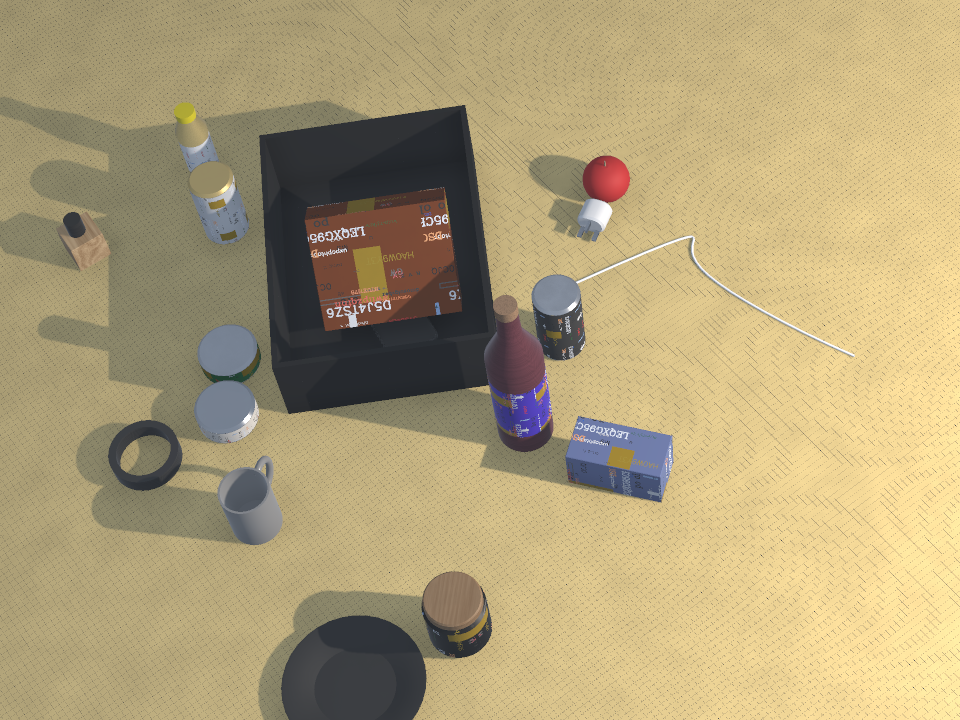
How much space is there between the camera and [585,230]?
277.8 centimetres

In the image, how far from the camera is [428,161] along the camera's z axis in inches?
113.84

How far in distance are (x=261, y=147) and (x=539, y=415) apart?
0.593 m

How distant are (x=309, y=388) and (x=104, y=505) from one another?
1.052 feet

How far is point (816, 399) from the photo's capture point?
8.614 ft

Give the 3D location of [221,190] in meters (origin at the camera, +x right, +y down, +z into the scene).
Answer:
(-0.366, -0.240, 2.766)

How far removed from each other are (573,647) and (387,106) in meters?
0.938

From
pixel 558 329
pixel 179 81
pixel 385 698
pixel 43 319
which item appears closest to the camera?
pixel 385 698

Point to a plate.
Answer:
(354, 672)

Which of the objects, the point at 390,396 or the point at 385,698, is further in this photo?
the point at 390,396

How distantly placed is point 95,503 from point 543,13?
40.77 inches

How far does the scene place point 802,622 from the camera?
2458 millimetres

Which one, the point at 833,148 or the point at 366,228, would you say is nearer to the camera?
the point at 366,228

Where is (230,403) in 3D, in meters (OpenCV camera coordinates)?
(-0.342, 0.060, 2.677)

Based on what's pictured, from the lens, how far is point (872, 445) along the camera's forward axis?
2580mm

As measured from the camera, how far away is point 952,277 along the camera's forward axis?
270.6 cm

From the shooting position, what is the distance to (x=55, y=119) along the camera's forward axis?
3029 millimetres

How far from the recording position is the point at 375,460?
264.6 cm
